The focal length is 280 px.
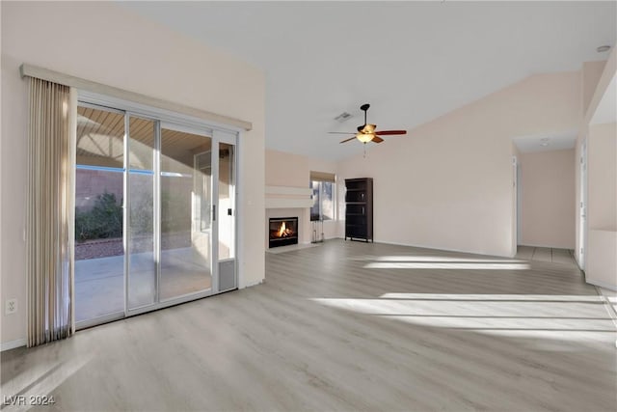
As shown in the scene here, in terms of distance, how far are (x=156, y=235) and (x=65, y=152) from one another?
1229 mm

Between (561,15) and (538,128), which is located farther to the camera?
(538,128)

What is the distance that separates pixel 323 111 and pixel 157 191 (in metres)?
4.02

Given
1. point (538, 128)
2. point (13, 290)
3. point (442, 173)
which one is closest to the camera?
point (13, 290)

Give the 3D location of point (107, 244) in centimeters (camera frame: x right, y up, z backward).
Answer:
(-237, -46, -336)

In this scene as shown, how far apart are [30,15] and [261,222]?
3.31 m

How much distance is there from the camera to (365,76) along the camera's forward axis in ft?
17.3

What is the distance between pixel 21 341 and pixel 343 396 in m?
2.83

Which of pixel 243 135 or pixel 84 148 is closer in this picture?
pixel 84 148

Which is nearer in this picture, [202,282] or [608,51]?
[202,282]

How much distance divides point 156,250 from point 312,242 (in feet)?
19.5

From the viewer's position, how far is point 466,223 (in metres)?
7.36

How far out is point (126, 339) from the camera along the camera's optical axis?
2668mm

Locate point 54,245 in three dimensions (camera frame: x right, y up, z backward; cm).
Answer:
(-233, -36, -261)

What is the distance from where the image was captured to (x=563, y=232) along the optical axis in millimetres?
7645

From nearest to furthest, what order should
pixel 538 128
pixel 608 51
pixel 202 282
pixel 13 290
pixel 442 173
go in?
pixel 13 290, pixel 202 282, pixel 608 51, pixel 538 128, pixel 442 173

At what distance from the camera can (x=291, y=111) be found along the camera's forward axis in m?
6.03

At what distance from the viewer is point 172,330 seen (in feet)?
9.39

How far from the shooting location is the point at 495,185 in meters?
6.88

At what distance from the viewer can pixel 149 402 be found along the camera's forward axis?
183cm

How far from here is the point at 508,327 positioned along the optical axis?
116 inches

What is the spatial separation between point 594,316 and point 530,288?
3.43 ft

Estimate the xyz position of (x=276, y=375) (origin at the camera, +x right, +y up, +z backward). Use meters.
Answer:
(-0.24, -1.26, -2.11)
